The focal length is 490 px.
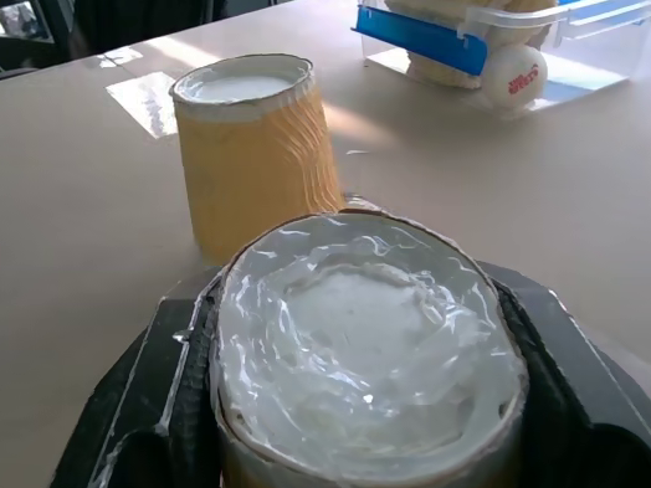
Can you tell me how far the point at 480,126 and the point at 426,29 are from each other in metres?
0.087

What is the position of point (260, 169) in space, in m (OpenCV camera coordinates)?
(-0.022, -0.025, 0.166)

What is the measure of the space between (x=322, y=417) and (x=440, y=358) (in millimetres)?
18

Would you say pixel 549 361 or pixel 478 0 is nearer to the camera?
pixel 549 361

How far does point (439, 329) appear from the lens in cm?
7.2

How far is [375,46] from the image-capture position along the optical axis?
1.421 ft

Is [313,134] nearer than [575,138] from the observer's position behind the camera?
Yes

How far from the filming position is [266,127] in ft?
0.524

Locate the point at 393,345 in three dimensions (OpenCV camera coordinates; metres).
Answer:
(0.010, 0.015, 0.071)

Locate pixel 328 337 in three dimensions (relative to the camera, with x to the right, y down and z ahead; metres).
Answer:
(0.000, 0.014, 0.072)

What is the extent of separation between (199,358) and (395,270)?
3.4 centimetres

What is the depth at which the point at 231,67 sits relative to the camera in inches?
7.39

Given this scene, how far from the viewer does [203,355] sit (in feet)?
0.227

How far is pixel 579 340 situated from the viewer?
68mm

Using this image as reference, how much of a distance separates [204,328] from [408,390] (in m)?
0.031

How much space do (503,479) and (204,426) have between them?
3.9 centimetres

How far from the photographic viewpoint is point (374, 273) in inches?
3.19

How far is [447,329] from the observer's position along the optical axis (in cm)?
7.2

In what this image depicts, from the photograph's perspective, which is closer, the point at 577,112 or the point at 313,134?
the point at 313,134

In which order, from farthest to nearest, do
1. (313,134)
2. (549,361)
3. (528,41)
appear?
(528,41) > (313,134) > (549,361)

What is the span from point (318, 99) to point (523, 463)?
139 mm

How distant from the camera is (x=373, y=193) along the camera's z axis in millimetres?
266

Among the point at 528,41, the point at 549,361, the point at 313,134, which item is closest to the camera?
the point at 549,361
